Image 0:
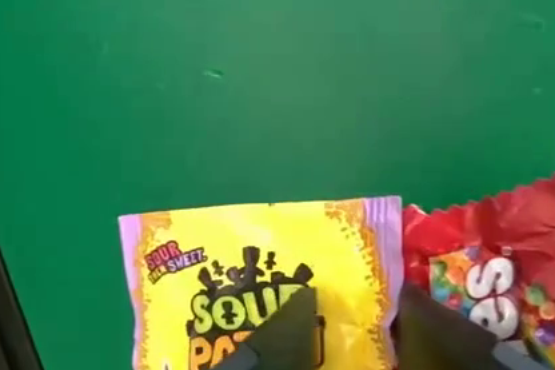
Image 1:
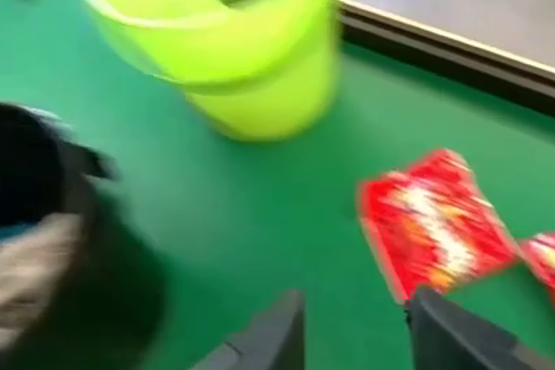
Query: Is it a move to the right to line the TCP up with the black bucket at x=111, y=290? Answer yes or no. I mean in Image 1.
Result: No
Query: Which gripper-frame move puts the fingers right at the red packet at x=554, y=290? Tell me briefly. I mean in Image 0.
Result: I'd say 3.8 centimetres to the right, 1.3 centimetres up and 1.6 centimetres back.
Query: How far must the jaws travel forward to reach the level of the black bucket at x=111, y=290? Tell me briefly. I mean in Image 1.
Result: The black bucket at x=111, y=290 is 8.2 centimetres ahead.
